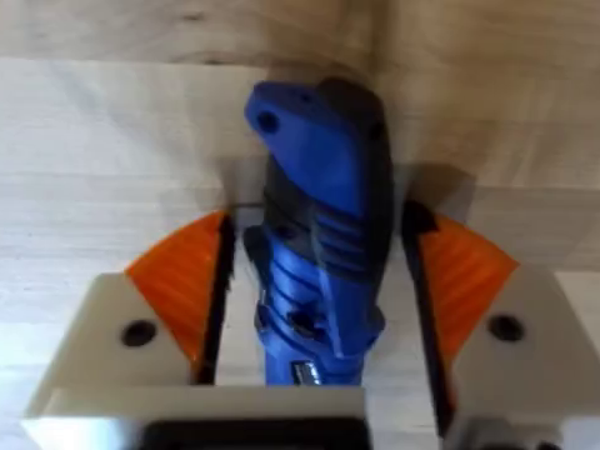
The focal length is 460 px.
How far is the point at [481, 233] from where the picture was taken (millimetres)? 214
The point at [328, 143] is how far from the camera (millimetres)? 171
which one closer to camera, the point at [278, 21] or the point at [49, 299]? point at [278, 21]
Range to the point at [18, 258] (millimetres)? 229
